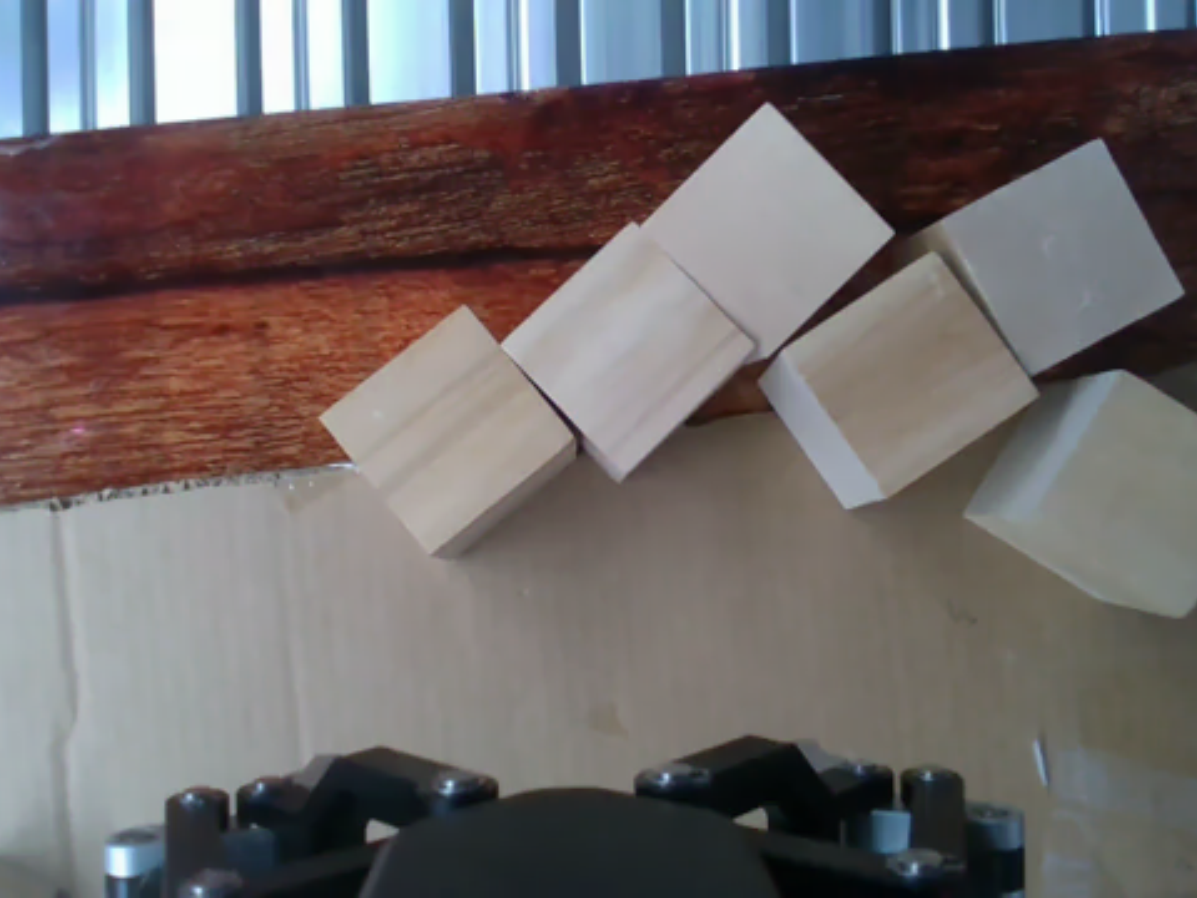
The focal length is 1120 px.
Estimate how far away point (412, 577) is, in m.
0.419
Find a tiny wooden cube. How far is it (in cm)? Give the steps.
Pixel: (903, 377)
Edge pixels: (803, 446), (987, 321)
Apparent size = sqrt((987 - 803)**2 + (446 - 321)**2) = 222 px
Actual size ~ 7.6 cm
Depth = focal length * actual size / apparent size = 1120 * 7.6 / 222 = 38.3 cm
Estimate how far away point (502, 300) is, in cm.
42.5
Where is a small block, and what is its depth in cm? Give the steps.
Pixel: (455, 437)
Edge pixels: (391, 361), (511, 508)
Apparent size = sqrt((511 - 391)**2 + (508 - 361)**2) = 190 px
Actual size ~ 6.2 cm
Depth = focal length * actual size / apparent size = 1120 * 6.2 / 190 = 36.5 cm
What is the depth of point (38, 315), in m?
0.421
